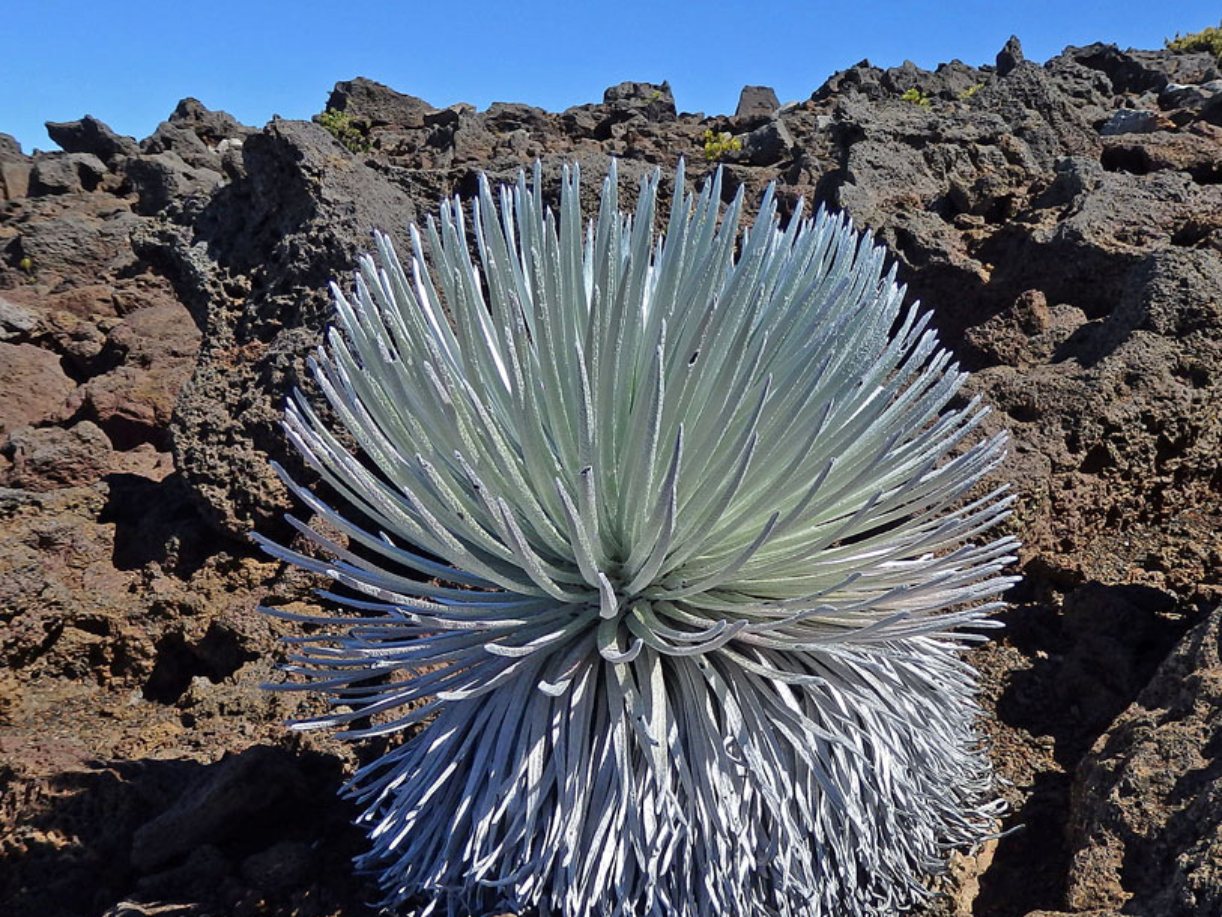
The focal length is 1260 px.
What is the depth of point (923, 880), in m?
0.740
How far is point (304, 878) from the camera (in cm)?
74.6
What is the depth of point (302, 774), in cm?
82.0
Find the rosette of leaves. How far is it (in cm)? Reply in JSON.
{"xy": [651, 585], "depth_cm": 69.5}
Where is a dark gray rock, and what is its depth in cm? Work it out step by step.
Pixel: (263, 305)
Edge pixels: (209, 517), (310, 125)
Size in the image = √((310 - 209)² + (517 - 125)²) = 405 px
True size ≈ 35.2 cm
Distance from the camera = focal length × true size / size in the image = 1260 × 35.2 / 405 = 109.5 cm
